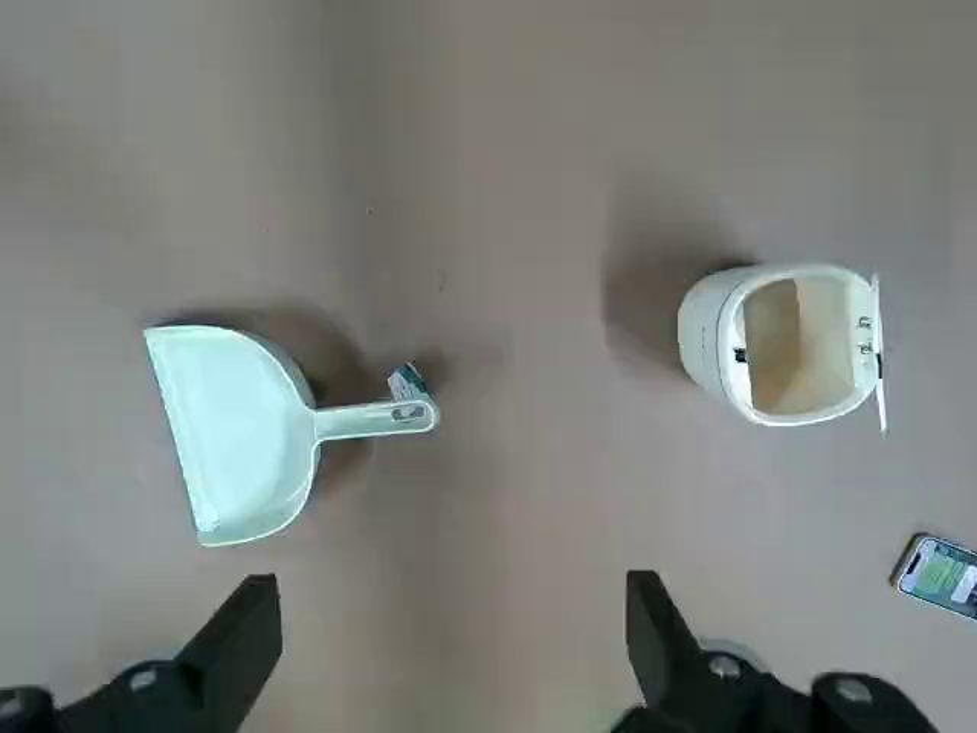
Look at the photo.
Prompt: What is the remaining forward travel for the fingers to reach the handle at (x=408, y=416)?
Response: Around 0.381 m

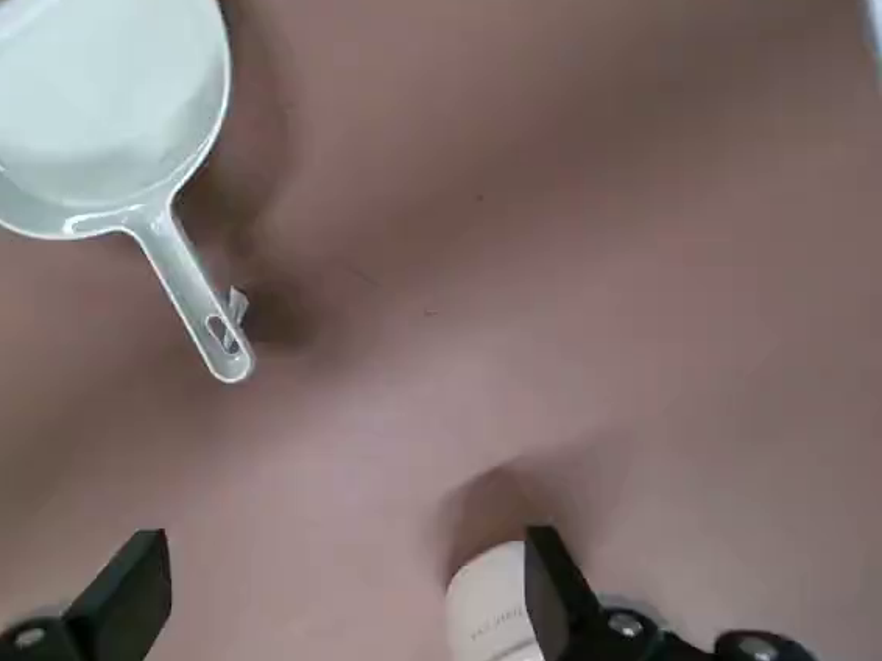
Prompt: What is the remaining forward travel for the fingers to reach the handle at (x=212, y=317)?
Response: Around 0.272 m

